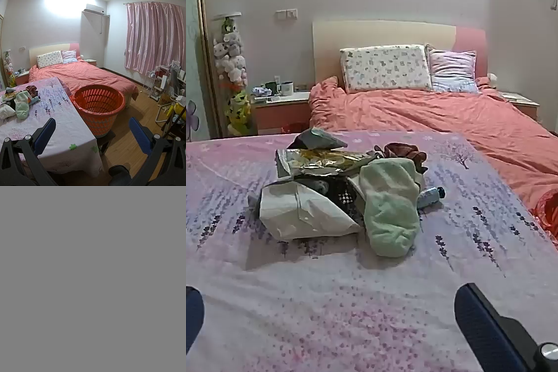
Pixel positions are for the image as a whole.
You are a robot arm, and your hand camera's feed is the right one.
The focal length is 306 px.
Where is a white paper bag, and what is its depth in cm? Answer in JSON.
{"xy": [303, 215], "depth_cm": 33.1}
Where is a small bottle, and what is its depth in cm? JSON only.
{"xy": [431, 197], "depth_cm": 38.7}
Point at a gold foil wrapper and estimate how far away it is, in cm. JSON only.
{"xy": [323, 161], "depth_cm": 38.4}
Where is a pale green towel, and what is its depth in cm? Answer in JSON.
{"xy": [392, 206], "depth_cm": 32.9}
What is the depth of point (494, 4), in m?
1.871
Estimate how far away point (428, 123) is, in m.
1.471
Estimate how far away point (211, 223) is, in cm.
38.4
